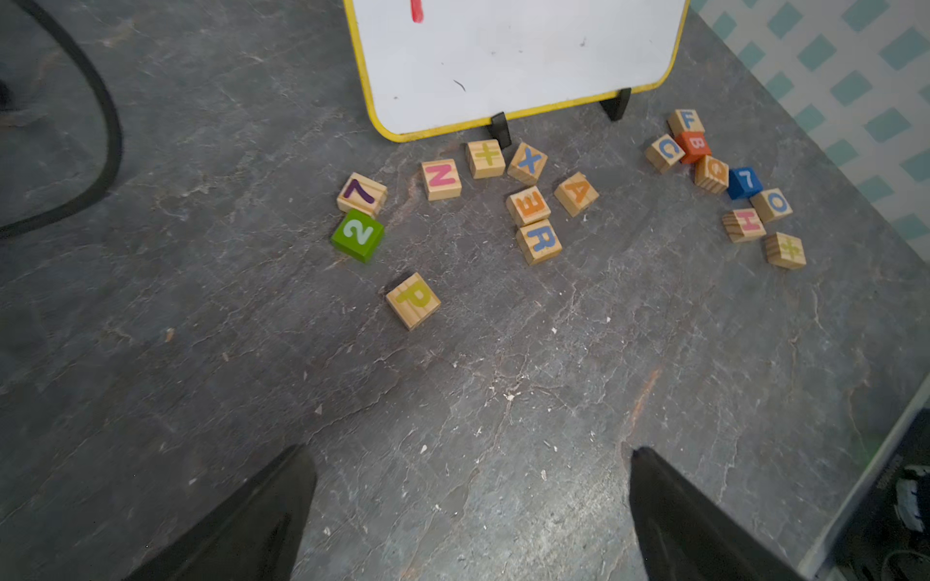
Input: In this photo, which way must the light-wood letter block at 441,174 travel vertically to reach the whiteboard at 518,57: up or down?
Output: up
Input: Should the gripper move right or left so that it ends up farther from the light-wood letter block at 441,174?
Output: right
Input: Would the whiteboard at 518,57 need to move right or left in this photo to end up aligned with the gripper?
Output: left
